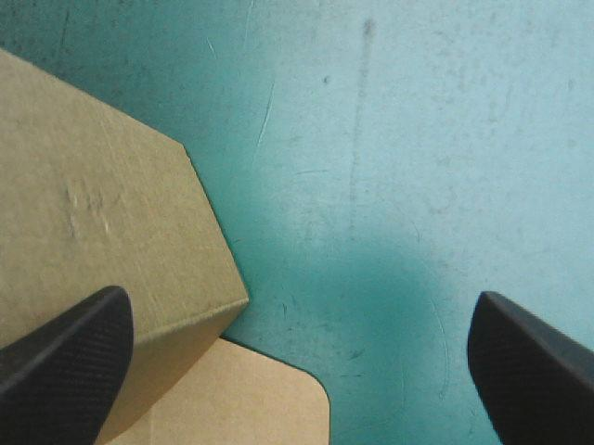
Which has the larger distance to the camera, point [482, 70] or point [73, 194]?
Looks like point [482, 70].

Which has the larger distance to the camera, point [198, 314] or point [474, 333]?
Looks like point [198, 314].

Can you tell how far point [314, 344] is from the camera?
Approximately 249 millimeters.

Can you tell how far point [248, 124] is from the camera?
The camera is 270 millimeters from point [248, 124].

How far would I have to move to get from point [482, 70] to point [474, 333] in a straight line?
The distance is about 175 millimeters.

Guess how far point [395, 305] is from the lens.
Roughly 244 millimeters from the viewpoint.

